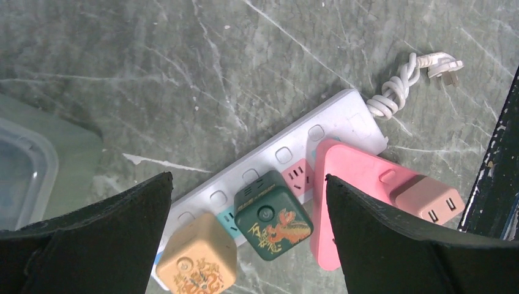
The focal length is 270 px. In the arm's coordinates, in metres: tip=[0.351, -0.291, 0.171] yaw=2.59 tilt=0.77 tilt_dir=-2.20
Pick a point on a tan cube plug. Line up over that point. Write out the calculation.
Tan cube plug: at (196, 258)
Where the gripper would land: (244, 146)
Offset right in the image ≈ -0.043 m
Offset up in the image ≈ -0.088 m
Image right, in the arm's axes = (cos(yaw), sin(yaw)) = (cos(2.59), sin(2.59)) = (-0.852, 0.524)
Image up, in the arm's axes = (-sin(yaw), cos(yaw)) = (-0.524, -0.852)
Move = offset right · image right + offset up · image up = -0.043 · (-0.852, 0.524) + (-0.088) · (-0.524, -0.852) = (0.083, 0.052) m
Goal = tip + move = (0.351, -0.291) + (0.083, 0.052) = (0.434, -0.239) m
Length of the move = √(0.083² + 0.052²) = 0.098 m
Lined up before the move (within 0.02 m)? 0.098 ≥ 0.02, so no
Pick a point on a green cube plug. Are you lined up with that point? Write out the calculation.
Green cube plug: at (272, 214)
Where the gripper would land: (244, 146)
Offset right in the image ≈ 0.023 m
Offset up in the image ≈ -0.048 m
Image right, in the arm's axes = (cos(yaw), sin(yaw)) = (cos(2.59), sin(2.59)) = (-0.852, 0.524)
Image up, in the arm's axes = (-sin(yaw), cos(yaw)) = (-0.524, -0.852)
Move = offset right · image right + offset up · image up = 0.023 · (-0.852, 0.524) + (-0.048) · (-0.524, -0.852) = (0.006, 0.053) m
Goal = tip + move = (0.351, -0.291) + (0.006, 0.053) = (0.357, -0.238) m
Length of the move = √(0.006² + 0.053²) = 0.053 m
Lined up (within 0.02 m)? 0.053 ≥ 0.02, so no
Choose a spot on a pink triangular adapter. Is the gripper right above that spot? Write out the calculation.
Pink triangular adapter: at (360, 177)
Where the gripper would land: (244, 146)
Offset right in the image ≈ 0.113 m
Offset up in the image ≈ -0.025 m
Image right, in the arm's axes = (cos(yaw), sin(yaw)) = (cos(2.59), sin(2.59)) = (-0.852, 0.524)
Image up, in the arm's axes = (-sin(yaw), cos(yaw)) = (-0.524, -0.852)
Move = offset right · image right + offset up · image up = 0.113 · (-0.852, 0.524) + (-0.025) · (-0.524, -0.852) = (-0.083, 0.081) m
Goal = tip + move = (0.351, -0.291) + (-0.083, 0.081) = (0.268, -0.210) m
Length of the move = √((-0.083)² + 0.081²) = 0.116 m
Lined up (within 0.02 m)? 0.116 ≥ 0.02, so no
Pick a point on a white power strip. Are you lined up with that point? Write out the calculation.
White power strip: at (330, 125)
Where the gripper would land: (244, 146)
Offset right in the image ≈ 0.090 m
Offset up in the image ≈ 0.025 m
Image right, in the arm's axes = (cos(yaw), sin(yaw)) = (cos(2.59), sin(2.59)) = (-0.852, 0.524)
Image up, in the arm's axes = (-sin(yaw), cos(yaw)) = (-0.524, -0.852)
Move = offset right · image right + offset up · image up = 0.090 · (-0.852, 0.524) + 0.025 · (-0.524, -0.852) = (-0.090, 0.026) m
Goal = tip + move = (0.351, -0.291) + (-0.090, 0.026) = (0.261, -0.265) m
Length of the move = √((-0.090)² + 0.026²) = 0.094 m
Lined up (within 0.02 m)? 0.094 ≥ 0.02, so no
